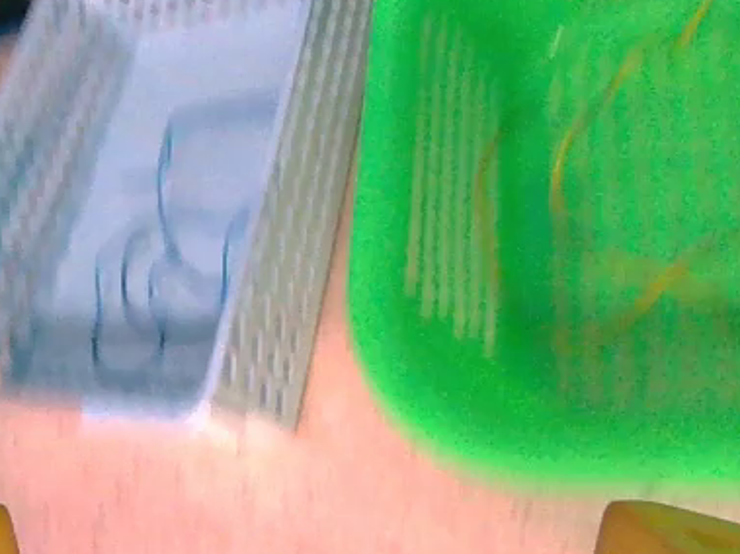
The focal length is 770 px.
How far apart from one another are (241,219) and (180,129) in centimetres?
9.2

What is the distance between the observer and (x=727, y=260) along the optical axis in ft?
1.015

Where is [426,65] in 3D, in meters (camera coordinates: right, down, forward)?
(0.022, -0.086, 0.312)

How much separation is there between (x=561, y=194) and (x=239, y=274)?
0.485ft

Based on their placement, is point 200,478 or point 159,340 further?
point 159,340

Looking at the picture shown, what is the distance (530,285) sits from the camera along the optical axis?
332 mm

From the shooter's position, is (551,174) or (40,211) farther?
(40,211)

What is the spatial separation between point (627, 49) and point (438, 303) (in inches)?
6.61

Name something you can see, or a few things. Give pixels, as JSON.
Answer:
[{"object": "dark blue cable", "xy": [164, 250]}]

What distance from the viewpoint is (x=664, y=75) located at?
35.1 cm

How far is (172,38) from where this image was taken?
0.509 metres

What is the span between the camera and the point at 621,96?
1.165 feet

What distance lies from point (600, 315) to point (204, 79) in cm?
29.4

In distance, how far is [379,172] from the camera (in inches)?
10.88

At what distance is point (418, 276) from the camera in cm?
27.7

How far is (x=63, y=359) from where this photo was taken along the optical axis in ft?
1.409

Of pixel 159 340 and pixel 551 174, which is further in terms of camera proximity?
pixel 159 340

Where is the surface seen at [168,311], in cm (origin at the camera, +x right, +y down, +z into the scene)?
(-11.1, 1.9, 41.5)
